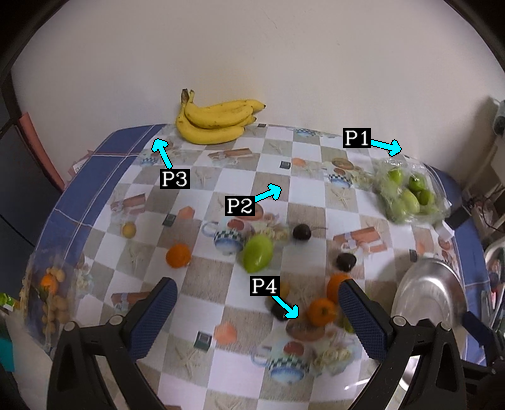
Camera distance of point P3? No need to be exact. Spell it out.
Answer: Forty-four centimetres
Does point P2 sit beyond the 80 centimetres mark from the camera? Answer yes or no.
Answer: No
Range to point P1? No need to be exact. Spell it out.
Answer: Forty-three centimetres
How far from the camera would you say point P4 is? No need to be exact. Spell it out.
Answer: Twenty-three centimetres
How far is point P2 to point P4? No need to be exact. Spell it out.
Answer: Twenty-one centimetres
